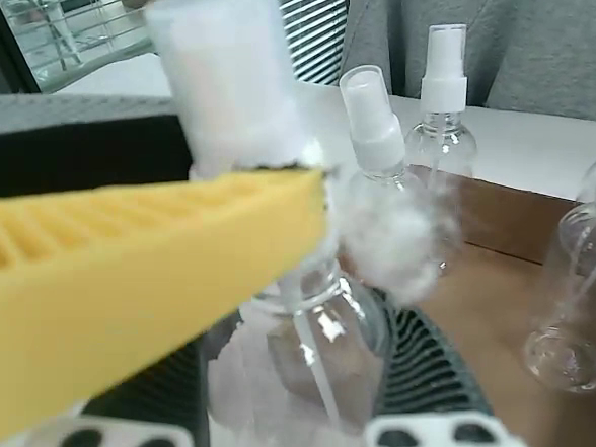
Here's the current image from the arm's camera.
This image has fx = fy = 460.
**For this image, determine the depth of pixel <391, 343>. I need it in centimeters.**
roughly 9.9 cm

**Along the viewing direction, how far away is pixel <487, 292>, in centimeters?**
roughly 31.5 cm

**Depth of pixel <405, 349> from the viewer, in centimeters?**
roughly 9.6 cm

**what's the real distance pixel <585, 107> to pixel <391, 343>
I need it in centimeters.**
roughly 43.9 cm

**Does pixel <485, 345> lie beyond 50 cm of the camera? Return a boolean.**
false

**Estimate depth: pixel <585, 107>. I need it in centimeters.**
roughly 43.0 cm

